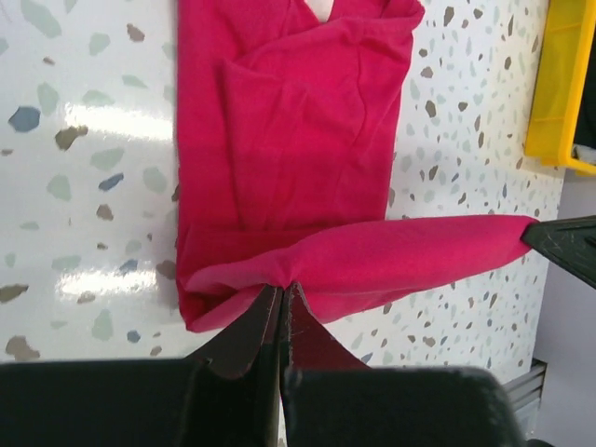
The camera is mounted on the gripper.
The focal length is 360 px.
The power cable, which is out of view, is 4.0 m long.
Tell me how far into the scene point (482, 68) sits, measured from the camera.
44.4 cm.

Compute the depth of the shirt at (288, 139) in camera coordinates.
28.7 cm.

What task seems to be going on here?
A garment seems to be being folded on a speckled surface.

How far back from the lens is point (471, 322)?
52.4 cm.

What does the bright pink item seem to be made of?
It seems to be made of soft fabric.

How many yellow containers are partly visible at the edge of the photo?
One.

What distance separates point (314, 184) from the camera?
31.1 cm.

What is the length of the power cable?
The power cable is 4.0 m long.

